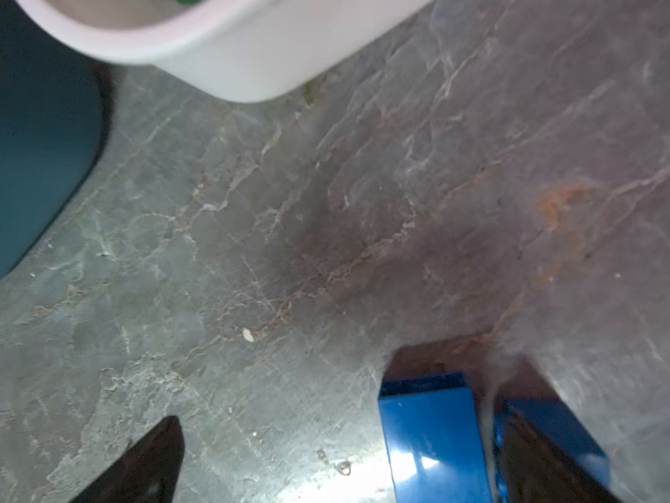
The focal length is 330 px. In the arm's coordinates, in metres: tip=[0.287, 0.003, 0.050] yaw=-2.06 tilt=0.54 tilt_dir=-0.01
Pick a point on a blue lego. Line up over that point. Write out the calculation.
Blue lego: pixel (427, 407)
Spot straight below the gripper: (360, 382)
Offset right in the image ≈ 0.026 m
Offset up in the image ≈ 0.000 m
Image right, in the arm's axes = (cos(yaw), sin(yaw)) = (cos(-2.06), sin(-2.06)) = (-0.470, -0.883)
Image up, in the arm's axes = (-sin(yaw), cos(yaw)) = (0.883, -0.470)
Move = offset right × image right + offset up × image up = 0.026 × (-0.470, -0.883) + 0.000 × (0.883, -0.470) = (-0.012, -0.023) m
New position = tip + move = (0.287, 0.003) + (-0.012, -0.023) = (0.275, -0.020) m
Distance to move = √((-0.012)² + (-0.023)²) = 0.026 m
Lined up before the move (within 0.02 m)? 0.026 ≥ 0.02, so no
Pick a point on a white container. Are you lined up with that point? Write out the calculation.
White container: pixel (291, 16)
Spot straight below the gripper: (360, 382)
Offset right in the image ≈ -0.006 m
Offset up in the image ≈ 0.105 m
Image right, in the arm's axes = (cos(yaw), sin(yaw)) = (cos(-2.06), sin(-2.06)) = (-0.470, -0.883)
Image up, in the arm's axes = (-sin(yaw), cos(yaw)) = (0.883, -0.470)
Move = offset right × image right + offset up × image up = -0.006 × (-0.470, -0.883) + 0.105 × (0.883, -0.470) = (0.096, -0.044) m
New position = tip + move = (0.287, 0.003) + (0.096, -0.044) = (0.383, -0.041) m
Distance to move = √(0.096² + (-0.044)²) = 0.106 m
Lined up (within 0.02 m)? 0.106 ≥ 0.02, so no
